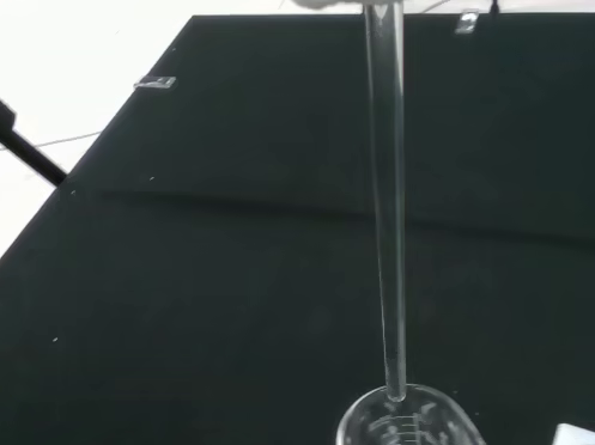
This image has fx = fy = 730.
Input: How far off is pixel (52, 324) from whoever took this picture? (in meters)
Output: 0.594 m
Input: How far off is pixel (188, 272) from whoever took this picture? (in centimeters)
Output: 61.2 cm
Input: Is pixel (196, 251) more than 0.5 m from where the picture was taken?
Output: yes
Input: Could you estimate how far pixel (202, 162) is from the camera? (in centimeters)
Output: 72.0 cm
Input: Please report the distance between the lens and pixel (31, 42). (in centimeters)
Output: 264.8 cm
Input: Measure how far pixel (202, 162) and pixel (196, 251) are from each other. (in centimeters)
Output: 12.5 cm
